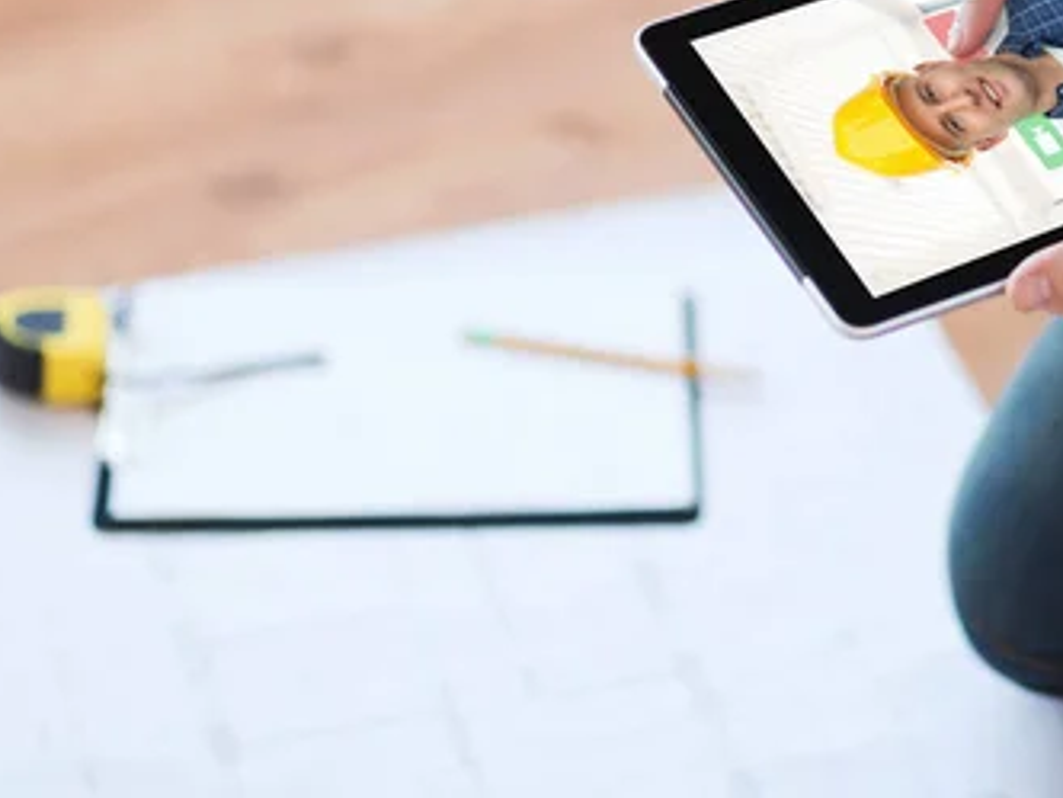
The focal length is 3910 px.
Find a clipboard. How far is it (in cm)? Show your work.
Pixel: (395, 408)
Edges: (107, 415), (696, 408)
Apparent size = √((696 − 107)² + (415 − 408)²) = 589 px
True size ≈ 30.8 cm
Distance = focal length × true size ÷ apparent size = 3910 × 30.8 ÷ 589 = 204.5 cm
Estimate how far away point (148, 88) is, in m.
2.244
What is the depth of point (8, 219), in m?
2.154
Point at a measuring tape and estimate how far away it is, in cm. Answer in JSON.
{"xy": [49, 344], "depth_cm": 202.8}
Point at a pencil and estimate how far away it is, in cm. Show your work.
Pixel: (597, 354)
Edges: (465, 334), (738, 373)
Apparent size = √((738 − 465)² + (373 − 334)²) = 276 px
True size ≈ 14.7 cm
Distance = focal length × true size ÷ apparent size = 3910 × 14.7 ÷ 276 = 208.2 cm
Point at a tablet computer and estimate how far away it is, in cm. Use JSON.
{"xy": [958, 129], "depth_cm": 173.1}
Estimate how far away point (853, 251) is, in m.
1.668
